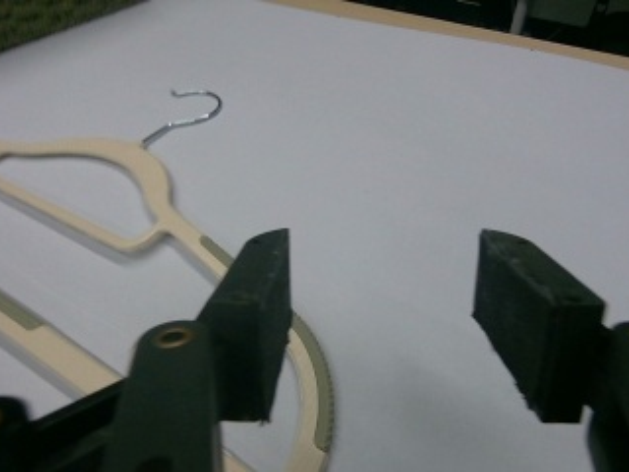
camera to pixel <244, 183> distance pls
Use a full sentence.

The camera sees pixel <244, 183> at a depth of 26.4 centimetres.

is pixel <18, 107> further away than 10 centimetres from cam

yep

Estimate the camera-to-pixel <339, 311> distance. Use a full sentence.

In camera coordinates, pixel <339, 311> has a depth of 19.6 centimetres.

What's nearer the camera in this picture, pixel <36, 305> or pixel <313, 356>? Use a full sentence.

Of pixel <36, 305> and pixel <313, 356>, the shallower in depth is pixel <313, 356>.

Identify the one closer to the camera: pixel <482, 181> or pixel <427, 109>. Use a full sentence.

In this photo, of pixel <482, 181> and pixel <427, 109>, the one closer to the camera is pixel <482, 181>.

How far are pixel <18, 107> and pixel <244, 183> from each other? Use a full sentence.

The segment joining pixel <18, 107> and pixel <244, 183> has a length of 21.5 centimetres.

